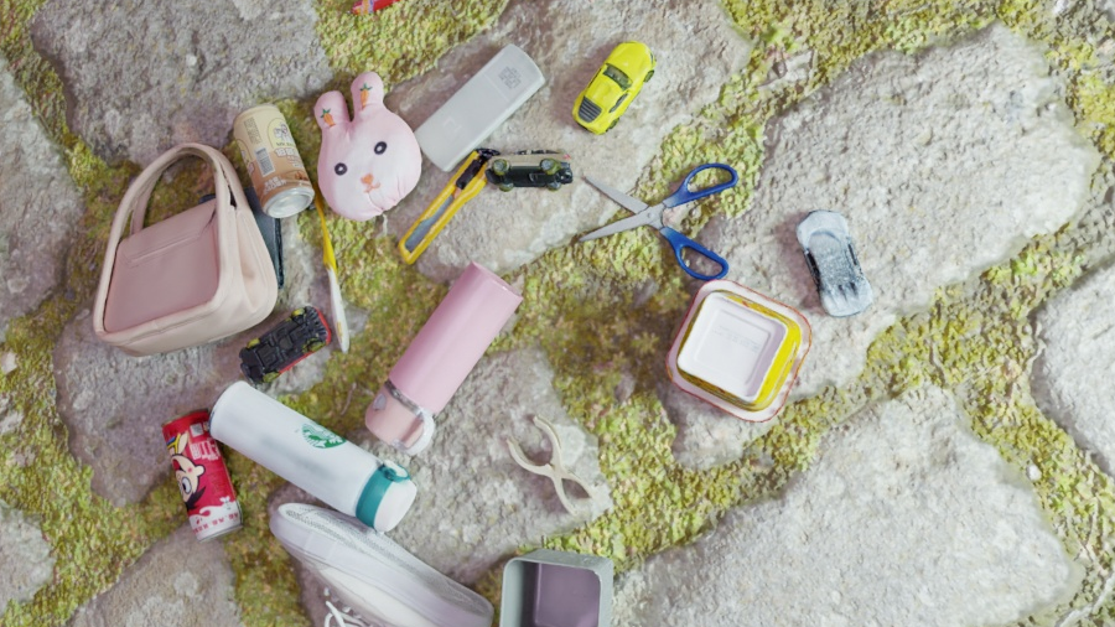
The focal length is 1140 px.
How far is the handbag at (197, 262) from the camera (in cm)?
124.2
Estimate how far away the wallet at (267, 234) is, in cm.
126.1
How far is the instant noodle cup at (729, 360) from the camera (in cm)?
103.6
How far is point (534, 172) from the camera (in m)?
1.145
